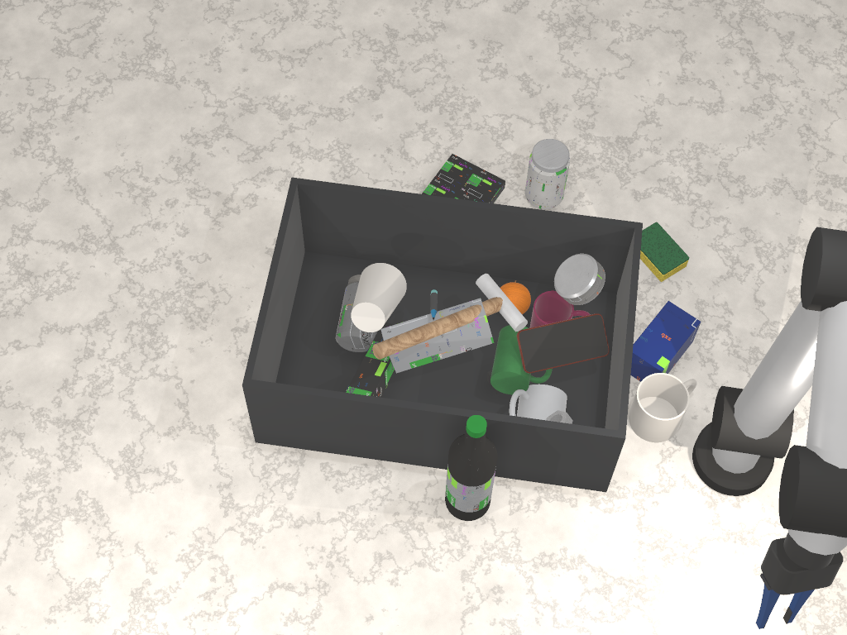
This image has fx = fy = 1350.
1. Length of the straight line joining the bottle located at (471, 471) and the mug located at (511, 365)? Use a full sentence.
Going straight from the bottle located at (471, 471) to the mug located at (511, 365) covers 0.25 m.
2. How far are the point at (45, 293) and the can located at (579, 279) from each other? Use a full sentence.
The 3D distance between the point at (45, 293) and the can located at (579, 279) comes to 0.96 m.
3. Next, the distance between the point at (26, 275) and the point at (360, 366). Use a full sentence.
Going straight from the point at (26, 275) to the point at (360, 366) covers 0.66 m.
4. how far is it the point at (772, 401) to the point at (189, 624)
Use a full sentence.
Measured point to point, the point at (772, 401) and the point at (189, 624) are 0.97 m apart.
